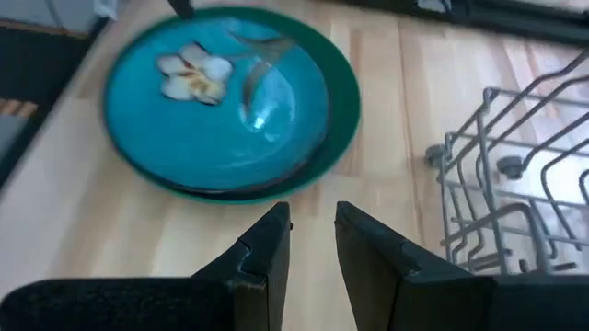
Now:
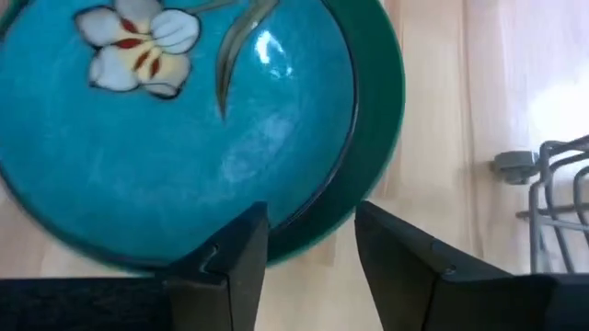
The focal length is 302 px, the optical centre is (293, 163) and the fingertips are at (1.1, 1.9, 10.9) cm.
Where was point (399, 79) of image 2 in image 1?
[358, 100]
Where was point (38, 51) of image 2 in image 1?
[133, 76]
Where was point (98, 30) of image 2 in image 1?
[168, 66]
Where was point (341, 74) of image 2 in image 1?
[322, 96]
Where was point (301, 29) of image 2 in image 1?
[297, 71]
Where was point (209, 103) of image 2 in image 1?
[238, 110]
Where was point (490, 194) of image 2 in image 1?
[424, 175]
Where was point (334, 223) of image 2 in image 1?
[316, 176]
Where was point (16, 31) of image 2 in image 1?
[121, 66]
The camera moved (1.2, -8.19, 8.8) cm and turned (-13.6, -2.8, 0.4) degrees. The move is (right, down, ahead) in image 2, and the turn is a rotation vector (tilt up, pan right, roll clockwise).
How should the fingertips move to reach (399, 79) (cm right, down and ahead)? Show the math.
Same point in image 1: (358, 100)
Lens distortion: small
Without the rotation = (358, 100) rotated by (13.6, 2.8, -0.4) degrees = (379, 18)
Parallax in y = 18 - 79 = -61 px
Pixels from centre = 18 - 163 = -145 px
Depth = (focal length · move down - pixels from centre · move ahead) / parallax = (302 · (-8.19) - (-145) · 8.8) / (-61) = (-2473.38 - (-1276)) / (-61) = -1197.38 / (-61) = 19.6 cm
Right of the camera = (x - centre x) · depth / focal length = (399 - 293) · 19.6 / 302 = 6.9 cm
Down from the camera = (y - centre y) · depth / focal length = (79 - 163) · 19.6 / 302 = -5.5 cm
Offset = (right, down, depth) - fingertips = (6.9, -5.5, 19.6) - (1.1, 1.9, 10.9) = (5.8, -7.4, 8.7) cm
Between the fingers? no
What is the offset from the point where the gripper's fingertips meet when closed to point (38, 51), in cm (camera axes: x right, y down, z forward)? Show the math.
Same point in image 1: (133, 76)
Lens distortion: small
Without the rotation = (133, 76) rotated by (13.6, 2.8, -0.4) degrees = (135, -4)
Parallax in x = 135 - 38 = 97 px
Pixels from centre = 135 - 293 = -158 px
Depth = (focal length · move right - pixels from centre · move ahead) / parallax = (302 · 1.2 - (-158) · 8.8) / 97 = (362.4 - (-1390.4)) / 97 = 1752.8 / 97 = 18.1 cm
Right of the camera ≈ -15.5 cm
Down from the camera ≈ -6.7 cm
Offset = (right, down, depth) - fingertips = (-15.5, -6.7, 18.1) - (1.1, 1.9, 10.9) = (-16.6, -8.6, 7.2) cm
Between the fingers? no
